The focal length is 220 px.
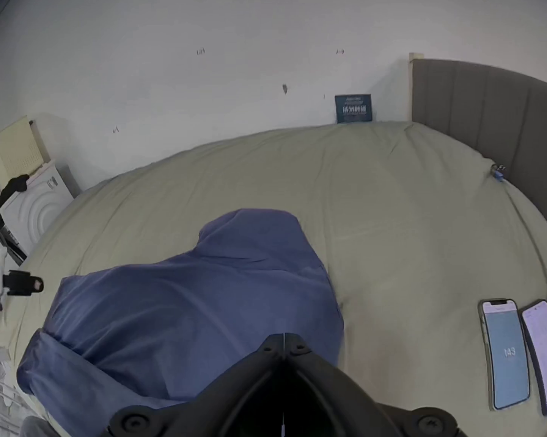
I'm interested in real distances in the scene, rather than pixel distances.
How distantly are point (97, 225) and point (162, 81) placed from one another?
714 millimetres

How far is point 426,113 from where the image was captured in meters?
0.56

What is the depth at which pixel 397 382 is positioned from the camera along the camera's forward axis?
150 millimetres

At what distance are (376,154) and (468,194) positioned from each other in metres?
0.26

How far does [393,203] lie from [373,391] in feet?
1.03

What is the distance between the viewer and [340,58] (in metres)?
0.80

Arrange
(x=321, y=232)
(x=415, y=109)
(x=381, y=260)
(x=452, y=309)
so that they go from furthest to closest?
1. (x=415, y=109)
2. (x=321, y=232)
3. (x=381, y=260)
4. (x=452, y=309)

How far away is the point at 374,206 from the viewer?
362mm

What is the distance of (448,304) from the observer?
0.20m

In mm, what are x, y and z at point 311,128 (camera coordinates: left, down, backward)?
(-150, -373, -839)

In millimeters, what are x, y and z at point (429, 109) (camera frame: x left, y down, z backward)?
(-507, -385, -540)

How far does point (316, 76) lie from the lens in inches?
33.59

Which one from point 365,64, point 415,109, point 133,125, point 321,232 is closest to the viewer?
point 321,232

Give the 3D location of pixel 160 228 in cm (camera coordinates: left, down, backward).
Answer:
(26.1, 1.7, -45.7)

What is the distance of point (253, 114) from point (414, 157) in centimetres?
74.5

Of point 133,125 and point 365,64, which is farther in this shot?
point 133,125

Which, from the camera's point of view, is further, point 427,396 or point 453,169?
point 453,169

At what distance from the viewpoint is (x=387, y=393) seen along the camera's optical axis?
145mm

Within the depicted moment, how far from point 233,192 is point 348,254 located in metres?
0.31

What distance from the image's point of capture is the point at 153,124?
3.083 feet

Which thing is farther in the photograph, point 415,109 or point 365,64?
point 365,64

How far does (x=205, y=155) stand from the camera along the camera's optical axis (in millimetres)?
833

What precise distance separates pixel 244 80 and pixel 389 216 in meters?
0.88
